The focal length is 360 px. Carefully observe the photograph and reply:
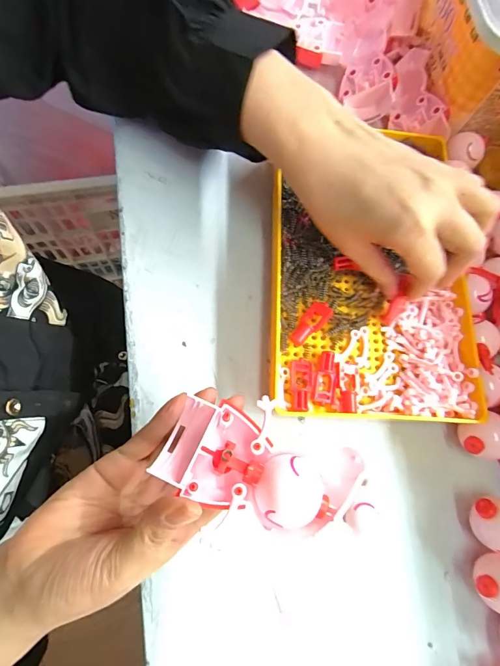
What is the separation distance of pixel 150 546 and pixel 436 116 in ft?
1.308

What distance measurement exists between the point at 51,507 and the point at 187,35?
0.278 metres

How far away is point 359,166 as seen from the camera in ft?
0.685

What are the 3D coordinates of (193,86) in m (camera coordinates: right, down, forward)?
(-0.036, -0.154, 0.227)

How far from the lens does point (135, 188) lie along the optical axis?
313 millimetres

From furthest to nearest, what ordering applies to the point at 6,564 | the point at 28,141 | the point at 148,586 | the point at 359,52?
1. the point at 28,141
2. the point at 359,52
3. the point at 148,586
4. the point at 6,564

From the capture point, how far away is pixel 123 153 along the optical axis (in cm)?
32.3

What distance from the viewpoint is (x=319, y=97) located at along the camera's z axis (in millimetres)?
217

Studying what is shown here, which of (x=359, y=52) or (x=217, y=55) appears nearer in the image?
(x=217, y=55)

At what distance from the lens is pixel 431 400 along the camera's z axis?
9.99 inches

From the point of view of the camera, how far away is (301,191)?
0.234 metres

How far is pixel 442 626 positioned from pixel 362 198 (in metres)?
0.284

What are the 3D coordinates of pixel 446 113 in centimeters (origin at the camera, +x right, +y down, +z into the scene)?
(17.6, -19.6, 32.5)

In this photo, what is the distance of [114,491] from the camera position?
0.216m

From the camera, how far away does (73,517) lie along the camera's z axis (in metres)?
0.204

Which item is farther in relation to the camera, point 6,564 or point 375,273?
point 375,273

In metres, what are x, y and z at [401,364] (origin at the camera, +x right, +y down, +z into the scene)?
(0.116, 0.024, 0.280)

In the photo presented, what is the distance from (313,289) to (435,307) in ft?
0.319

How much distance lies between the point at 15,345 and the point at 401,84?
0.420 metres

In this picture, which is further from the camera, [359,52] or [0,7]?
[359,52]

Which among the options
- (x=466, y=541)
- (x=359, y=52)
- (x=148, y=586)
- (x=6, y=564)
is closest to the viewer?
(x=6, y=564)

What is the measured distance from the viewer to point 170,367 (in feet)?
0.891

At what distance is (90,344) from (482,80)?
1.644 ft
